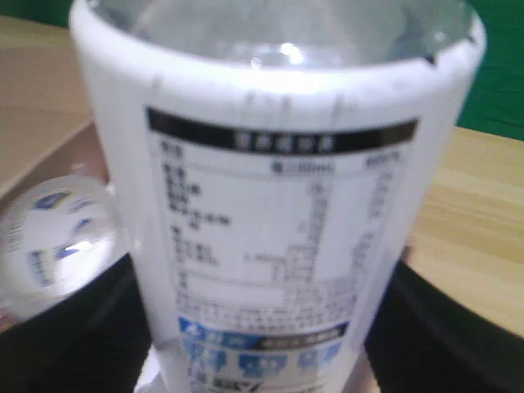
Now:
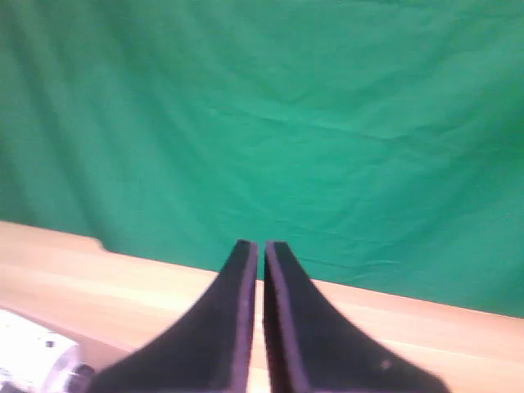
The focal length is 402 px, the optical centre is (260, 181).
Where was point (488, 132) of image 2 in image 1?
out of view
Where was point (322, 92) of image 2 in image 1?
out of view
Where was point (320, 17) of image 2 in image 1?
out of view
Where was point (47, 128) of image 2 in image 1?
out of view
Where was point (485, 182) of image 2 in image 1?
out of view
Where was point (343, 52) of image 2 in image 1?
out of view
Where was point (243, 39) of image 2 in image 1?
out of view
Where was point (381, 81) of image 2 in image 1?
out of view
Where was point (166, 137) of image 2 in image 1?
out of view
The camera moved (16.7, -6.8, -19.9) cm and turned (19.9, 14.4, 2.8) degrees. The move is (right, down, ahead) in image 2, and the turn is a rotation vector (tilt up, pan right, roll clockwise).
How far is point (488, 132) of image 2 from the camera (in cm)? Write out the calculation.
In image 1: out of view, so can't triangulate
Depth ≈ 79.8 cm
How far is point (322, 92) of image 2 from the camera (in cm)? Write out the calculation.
In image 1: out of view, so can't triangulate
Depth ≈ 84.3 cm
